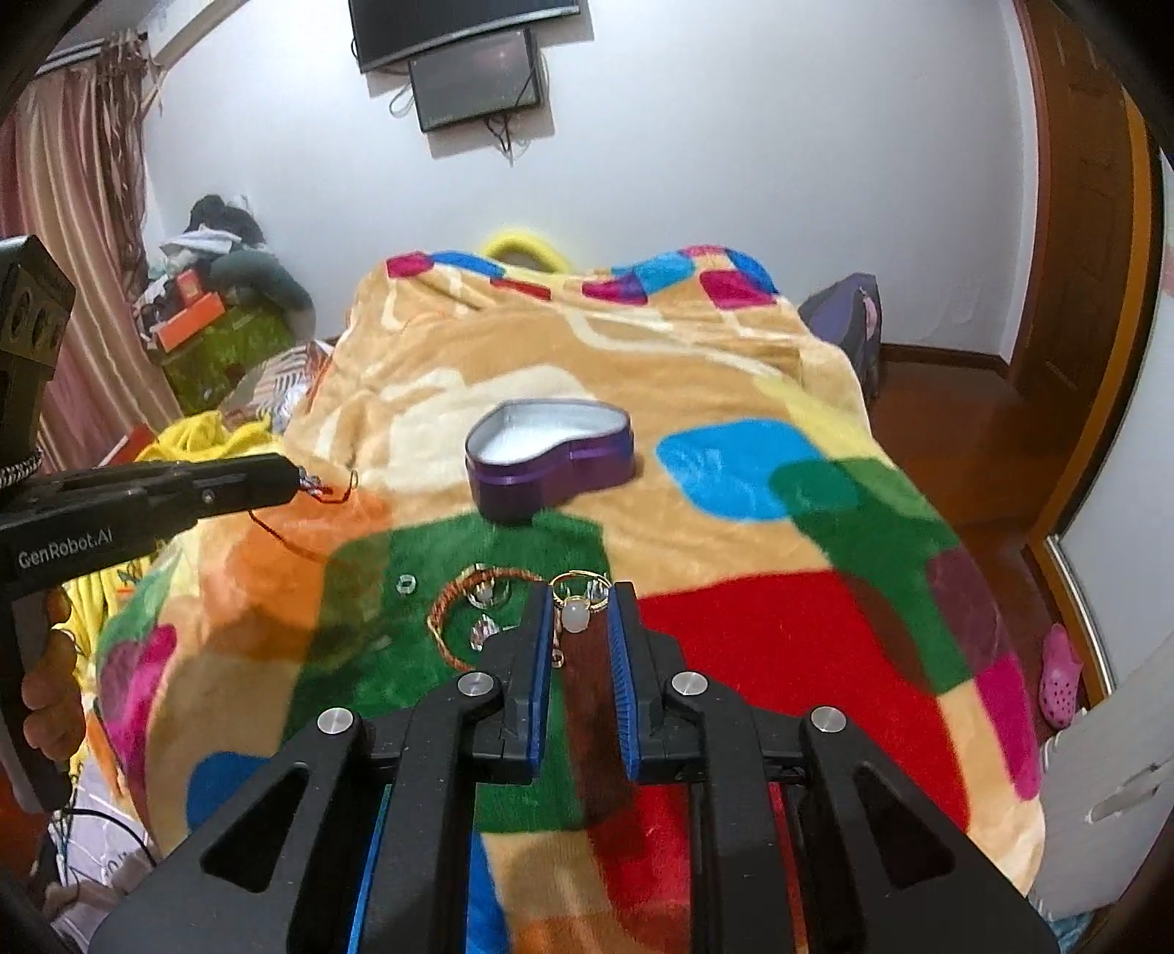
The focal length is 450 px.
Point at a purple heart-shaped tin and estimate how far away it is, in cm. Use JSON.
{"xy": [564, 455], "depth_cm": 24.6}
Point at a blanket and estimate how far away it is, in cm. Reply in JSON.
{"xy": [805, 577], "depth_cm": 18.3}
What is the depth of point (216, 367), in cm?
124.3
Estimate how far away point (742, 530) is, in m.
0.217
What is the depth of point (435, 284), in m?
0.674
